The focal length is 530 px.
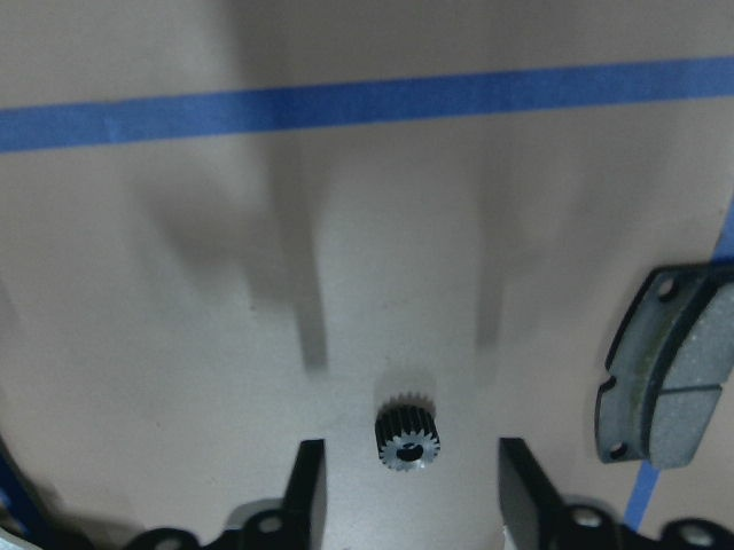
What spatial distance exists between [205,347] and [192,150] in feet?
0.203

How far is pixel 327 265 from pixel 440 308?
0.127 ft

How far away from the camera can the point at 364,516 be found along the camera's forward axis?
8.50 inches

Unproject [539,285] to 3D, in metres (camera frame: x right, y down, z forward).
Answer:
(0.052, 0.003, 0.165)

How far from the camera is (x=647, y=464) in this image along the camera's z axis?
222 millimetres

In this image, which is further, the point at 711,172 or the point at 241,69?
the point at 711,172

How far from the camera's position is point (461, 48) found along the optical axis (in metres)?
0.125

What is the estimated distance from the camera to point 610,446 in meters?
0.203

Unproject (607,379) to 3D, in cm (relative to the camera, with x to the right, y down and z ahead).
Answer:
(8.5, 3.7, 19.0)

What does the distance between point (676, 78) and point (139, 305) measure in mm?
156

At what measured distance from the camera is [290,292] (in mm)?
155

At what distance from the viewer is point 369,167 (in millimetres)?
138

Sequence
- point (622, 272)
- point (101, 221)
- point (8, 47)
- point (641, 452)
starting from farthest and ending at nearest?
point (641, 452)
point (622, 272)
point (101, 221)
point (8, 47)

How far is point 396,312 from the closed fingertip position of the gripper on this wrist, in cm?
4.7

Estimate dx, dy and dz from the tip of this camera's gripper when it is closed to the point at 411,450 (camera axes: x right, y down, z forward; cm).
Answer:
(0.2, 0.3, 2.5)

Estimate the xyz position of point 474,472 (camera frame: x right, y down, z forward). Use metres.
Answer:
(0.041, 0.077, 0.209)

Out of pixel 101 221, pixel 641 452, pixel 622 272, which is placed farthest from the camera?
pixel 641 452

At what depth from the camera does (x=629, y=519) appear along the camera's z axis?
9.53 inches

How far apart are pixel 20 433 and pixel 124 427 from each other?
3.2 centimetres

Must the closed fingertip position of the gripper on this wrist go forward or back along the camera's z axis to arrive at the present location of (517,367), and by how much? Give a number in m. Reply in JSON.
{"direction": "forward", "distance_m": 0.022}

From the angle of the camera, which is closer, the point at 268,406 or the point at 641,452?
the point at 268,406

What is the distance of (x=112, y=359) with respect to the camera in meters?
0.160

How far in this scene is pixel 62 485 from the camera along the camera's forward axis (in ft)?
0.607

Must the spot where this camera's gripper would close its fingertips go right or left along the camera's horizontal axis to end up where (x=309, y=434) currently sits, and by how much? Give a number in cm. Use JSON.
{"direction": "left", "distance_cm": 3.4}

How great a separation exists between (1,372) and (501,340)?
0.154m

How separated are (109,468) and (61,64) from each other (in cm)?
13.3

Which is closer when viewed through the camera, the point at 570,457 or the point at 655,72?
the point at 655,72
